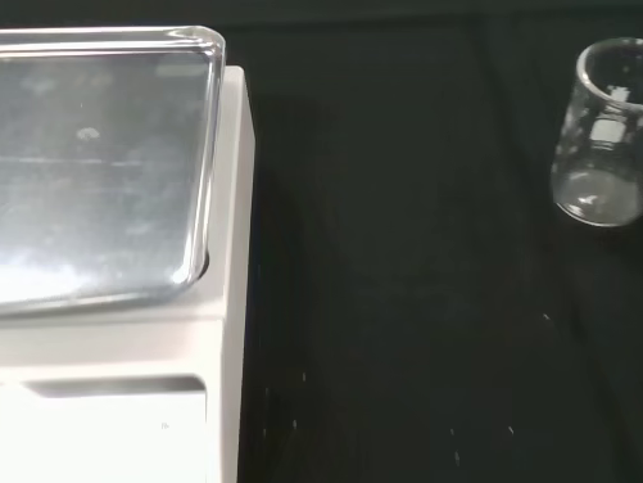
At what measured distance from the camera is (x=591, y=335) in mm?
351

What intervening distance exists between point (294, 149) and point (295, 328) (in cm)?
12.0

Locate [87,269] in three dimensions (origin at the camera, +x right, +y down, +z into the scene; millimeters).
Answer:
(-86, 10, 293)

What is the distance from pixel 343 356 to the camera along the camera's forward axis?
34.7cm

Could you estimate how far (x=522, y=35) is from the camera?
50.4 cm

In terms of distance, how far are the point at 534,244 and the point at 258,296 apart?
13.9cm

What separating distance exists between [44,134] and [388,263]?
16.6 centimetres

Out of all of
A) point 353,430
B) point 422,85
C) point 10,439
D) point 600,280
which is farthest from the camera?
point 422,85

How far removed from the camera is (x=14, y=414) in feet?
0.924

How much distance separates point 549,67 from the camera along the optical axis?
1.579ft

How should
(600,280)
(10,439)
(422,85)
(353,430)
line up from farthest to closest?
1. (422,85)
2. (600,280)
3. (353,430)
4. (10,439)

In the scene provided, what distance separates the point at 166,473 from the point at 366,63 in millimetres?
297

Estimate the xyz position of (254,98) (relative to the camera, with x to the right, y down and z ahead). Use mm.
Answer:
(-39, -85, 467)

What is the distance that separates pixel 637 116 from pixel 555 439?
0.479 ft

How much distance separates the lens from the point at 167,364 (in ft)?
0.934

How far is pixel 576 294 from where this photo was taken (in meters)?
0.366

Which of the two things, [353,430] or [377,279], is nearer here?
[353,430]

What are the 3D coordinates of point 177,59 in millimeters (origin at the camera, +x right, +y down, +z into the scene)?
(-67, -85, 371)

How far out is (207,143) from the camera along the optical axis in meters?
0.335

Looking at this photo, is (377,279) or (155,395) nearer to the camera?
(155,395)

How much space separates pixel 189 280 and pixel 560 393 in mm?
165

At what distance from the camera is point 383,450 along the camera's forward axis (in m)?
0.317

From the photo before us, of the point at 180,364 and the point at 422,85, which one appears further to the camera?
the point at 422,85
